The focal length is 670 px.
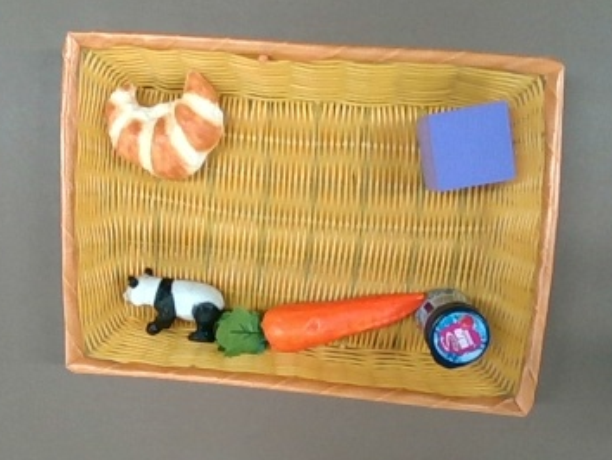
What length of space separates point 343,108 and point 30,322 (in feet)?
1.159

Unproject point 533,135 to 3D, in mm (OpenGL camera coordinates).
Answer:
(179, 74, -550)

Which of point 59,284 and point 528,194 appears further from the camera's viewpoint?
point 59,284

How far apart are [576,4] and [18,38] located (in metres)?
0.487

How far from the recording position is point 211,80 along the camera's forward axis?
0.579 meters

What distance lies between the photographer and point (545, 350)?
24.01 inches

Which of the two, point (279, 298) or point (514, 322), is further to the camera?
point (279, 298)

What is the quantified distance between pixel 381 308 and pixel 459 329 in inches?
3.31

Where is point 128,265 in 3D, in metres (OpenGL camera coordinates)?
(-0.164, -0.033, -0.609)

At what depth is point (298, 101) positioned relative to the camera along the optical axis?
23.54 inches

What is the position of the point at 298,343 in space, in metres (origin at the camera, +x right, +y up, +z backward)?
(-0.007, -0.098, -0.578)

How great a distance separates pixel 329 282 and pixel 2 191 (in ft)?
1.035

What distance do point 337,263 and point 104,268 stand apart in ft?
0.688

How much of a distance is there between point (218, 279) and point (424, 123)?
0.737 ft

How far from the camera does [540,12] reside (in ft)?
1.936

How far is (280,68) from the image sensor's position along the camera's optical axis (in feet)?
1.820

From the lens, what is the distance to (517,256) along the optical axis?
564mm

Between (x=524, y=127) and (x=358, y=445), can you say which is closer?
(x=524, y=127)

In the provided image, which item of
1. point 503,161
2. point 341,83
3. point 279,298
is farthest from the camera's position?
point 279,298

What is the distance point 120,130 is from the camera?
56.3cm

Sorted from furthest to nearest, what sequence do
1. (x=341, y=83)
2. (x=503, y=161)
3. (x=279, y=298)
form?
(x=279, y=298) → (x=341, y=83) → (x=503, y=161)

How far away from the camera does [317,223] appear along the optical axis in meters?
0.603

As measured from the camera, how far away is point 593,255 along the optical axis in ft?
1.980
